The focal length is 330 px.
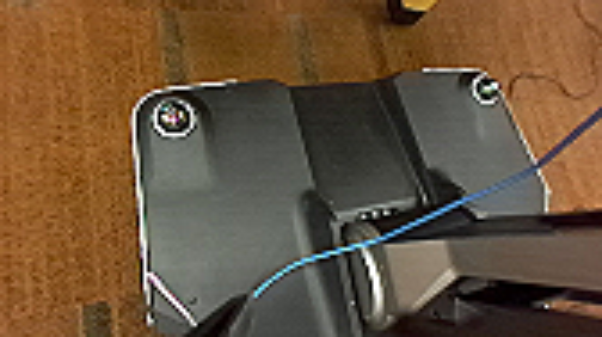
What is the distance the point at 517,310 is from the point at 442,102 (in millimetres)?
412

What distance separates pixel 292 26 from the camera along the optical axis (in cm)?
85.1

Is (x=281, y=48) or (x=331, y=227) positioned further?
(x=281, y=48)

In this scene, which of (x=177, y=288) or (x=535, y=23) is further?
(x=535, y=23)

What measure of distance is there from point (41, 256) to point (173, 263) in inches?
16.30

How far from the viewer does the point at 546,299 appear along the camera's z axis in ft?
0.842

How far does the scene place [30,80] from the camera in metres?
0.665

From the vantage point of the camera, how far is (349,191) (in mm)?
503

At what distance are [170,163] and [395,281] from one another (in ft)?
1.012

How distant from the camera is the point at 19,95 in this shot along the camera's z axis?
0.657 meters

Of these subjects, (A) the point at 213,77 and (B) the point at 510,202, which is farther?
(A) the point at 213,77

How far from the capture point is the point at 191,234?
15.87 inches

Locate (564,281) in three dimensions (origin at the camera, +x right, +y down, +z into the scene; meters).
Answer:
(0.165, 0.071, 0.204)

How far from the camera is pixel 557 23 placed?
1.146 meters

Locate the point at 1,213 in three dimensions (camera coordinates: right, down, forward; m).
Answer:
(-0.564, 0.084, 0.613)

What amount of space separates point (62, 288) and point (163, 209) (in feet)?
1.282

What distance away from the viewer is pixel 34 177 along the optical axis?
25.15 inches

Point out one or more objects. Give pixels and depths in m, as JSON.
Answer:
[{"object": "brown floor", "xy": [77, 181], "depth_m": 0.655}]
